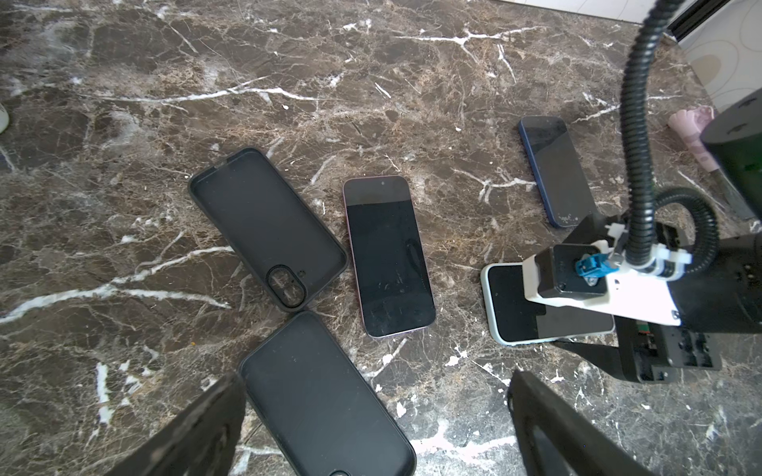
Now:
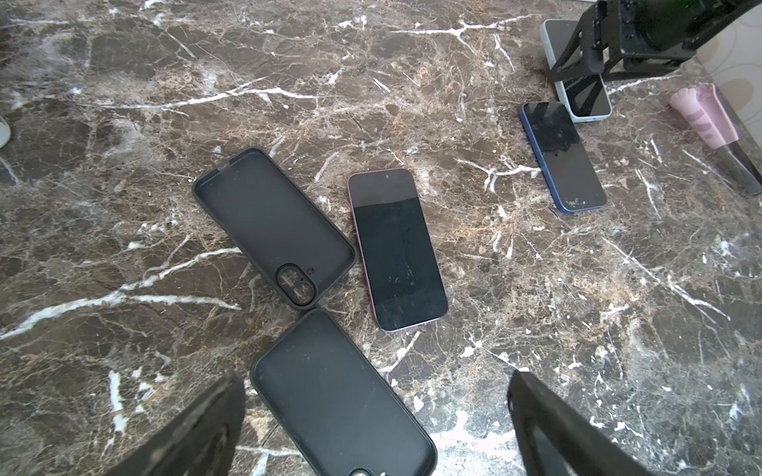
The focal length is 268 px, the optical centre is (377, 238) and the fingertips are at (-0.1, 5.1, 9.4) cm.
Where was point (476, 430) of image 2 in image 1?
[456, 439]
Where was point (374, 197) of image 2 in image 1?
[368, 203]
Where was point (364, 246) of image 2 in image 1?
[356, 251]
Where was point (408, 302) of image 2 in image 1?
[396, 309]
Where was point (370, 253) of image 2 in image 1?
[362, 258]
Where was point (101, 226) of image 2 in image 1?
[95, 218]
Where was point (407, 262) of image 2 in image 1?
[398, 269]
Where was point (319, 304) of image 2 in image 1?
[308, 307]
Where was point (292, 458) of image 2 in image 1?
[273, 457]
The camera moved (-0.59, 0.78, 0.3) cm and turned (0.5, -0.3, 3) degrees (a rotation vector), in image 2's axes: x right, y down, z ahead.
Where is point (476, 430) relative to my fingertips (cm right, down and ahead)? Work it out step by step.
Match in image 1: (456, 439)
Lens distortion: small
With the camera's turn undone = (456, 439) rotated by (-0.5, 0.3, -3) degrees = (469, 439)
Shift in y = 439 - 430 = 9 px, too small to triangulate
Depth: about 22.6 cm
Right of the camera: about 8.4 cm
Down from the camera: about 15.3 cm
From the fingertips = (right, down, depth) - fingertips = (8.4, 15.3, 22.6) - (-0.1, 5.1, 9.4) = (8.5, 10.2, 13.2) cm
If I closed now, would that point be between the fingertips? no
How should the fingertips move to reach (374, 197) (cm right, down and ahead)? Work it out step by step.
Match in image 1: (368, 203)
Lens distortion: small
With the camera's turn undone = (368, 203) rotated by (-0.5, 0.3, -3) degrees = (368, 206)
Shift in y = 206 - 197 = 9 px, too small to triangulate
Depth: about 26.7 cm
Right of the camera: about -0.4 cm
Down from the camera: about -3.8 cm
From the fingertips = (right, down, depth) - fingertips = (-0.4, -3.8, 26.7) - (-0.1, 5.1, 9.4) = (-0.3, -8.9, 17.3) cm
If I closed now, would that point be between the fingertips? no
